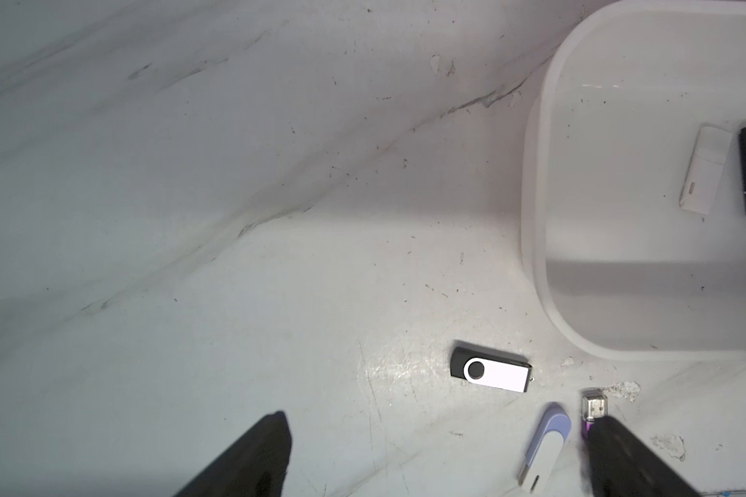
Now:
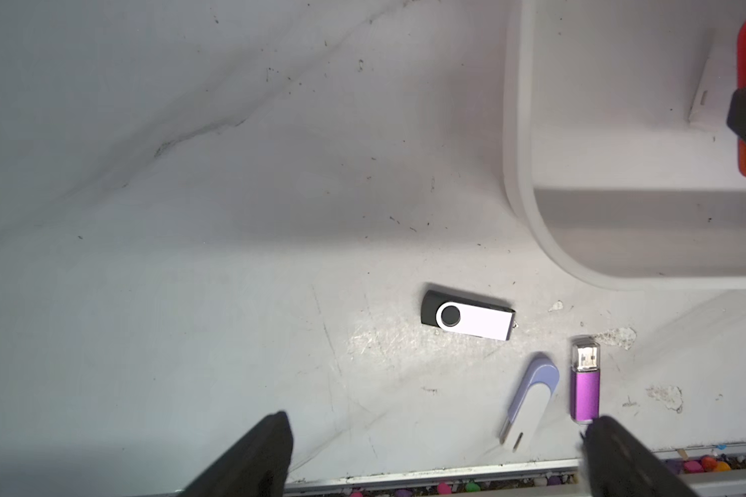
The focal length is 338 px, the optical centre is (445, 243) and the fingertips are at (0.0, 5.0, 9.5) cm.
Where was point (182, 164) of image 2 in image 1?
[260, 241]
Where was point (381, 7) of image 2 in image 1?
[422, 119]
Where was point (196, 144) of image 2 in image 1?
[271, 226]
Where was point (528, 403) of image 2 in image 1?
[543, 448]
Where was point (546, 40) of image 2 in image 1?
[558, 143]
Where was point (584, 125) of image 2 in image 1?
[590, 209]
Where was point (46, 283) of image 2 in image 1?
[145, 336]
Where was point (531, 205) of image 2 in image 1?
[543, 280]
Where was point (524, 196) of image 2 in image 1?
[538, 271]
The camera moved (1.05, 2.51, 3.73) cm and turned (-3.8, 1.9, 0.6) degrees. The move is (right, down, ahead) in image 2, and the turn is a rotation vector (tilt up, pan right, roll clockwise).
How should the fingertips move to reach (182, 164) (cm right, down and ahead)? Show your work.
Match in image 1: (260, 241)
Lens distortion: small
Without the rotation = (260, 241) rotated by (3.8, -1.9, -0.6) degrees = (245, 220)
Parallax in x = 245 - 182 = 63 px
Pixels from centre = 245 - 445 = -200 px
Depth = (focal length * move right - pixels from centre * move ahead) / parallax = (338 * 1.05 - (-200) * 3.73) / 63 = (354.9 - (-746)) / 63 = 1100.9 / 63 = 17.5 cm
Right of the camera ≈ -13.6 cm
Down from the camera ≈ -3.9 cm
From the fingertips = (right, down, depth) - fingertips = (-13.6, -3.9, 17.5) - (0.0, 5.0, 9.5) = (-13.6, -8.9, 8.0) cm
Between the fingers? no
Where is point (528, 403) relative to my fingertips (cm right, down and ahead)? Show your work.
Match in image 1: (543, 448)
Lens distortion: small, but non-square pixels can throw off triangulation
Depth ≈ 21.1 cm
Right of the camera ≈ 5.2 cm
Down from the camera ≈ 9.3 cm
From the fingertips = (right, down, depth) - fingertips = (5.2, 9.3, 21.1) - (0.0, 5.0, 9.5) = (5.2, 4.3, 11.6) cm
Between the fingers? no
